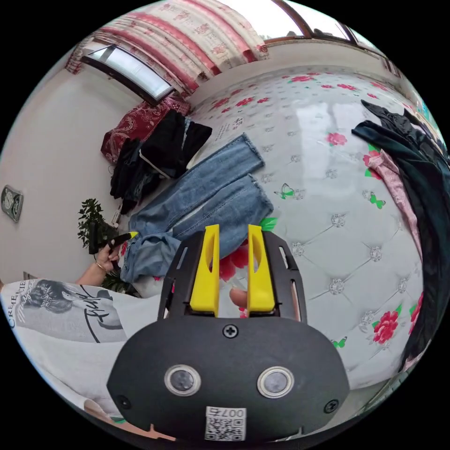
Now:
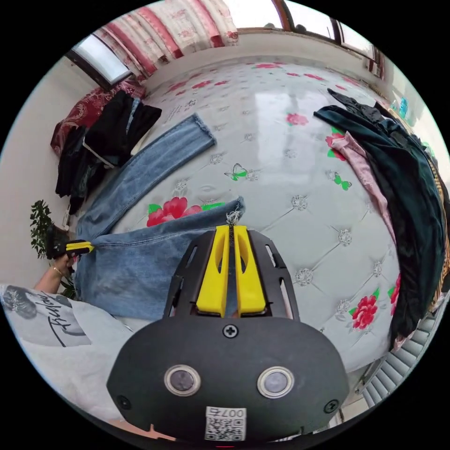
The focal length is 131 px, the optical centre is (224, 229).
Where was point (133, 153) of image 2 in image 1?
[188, 167]
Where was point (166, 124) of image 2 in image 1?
[217, 142]
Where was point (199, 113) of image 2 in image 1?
[247, 133]
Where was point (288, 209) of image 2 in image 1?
[328, 226]
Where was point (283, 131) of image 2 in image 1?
[325, 152]
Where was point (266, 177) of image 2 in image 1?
[310, 197]
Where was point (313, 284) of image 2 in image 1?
[344, 294]
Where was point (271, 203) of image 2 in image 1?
[314, 220]
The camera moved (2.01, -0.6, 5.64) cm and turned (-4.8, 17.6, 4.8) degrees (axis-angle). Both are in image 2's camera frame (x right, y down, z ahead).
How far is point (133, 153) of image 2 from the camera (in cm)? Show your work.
Same point in image 1: (188, 167)
Lens distortion: too large to triangulate
Depth by eye ≈ 46.1 cm
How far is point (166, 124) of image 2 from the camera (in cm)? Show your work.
Same point in image 1: (217, 142)
Lens distortion: too large to triangulate
Depth by eye ≈ 47.8 cm
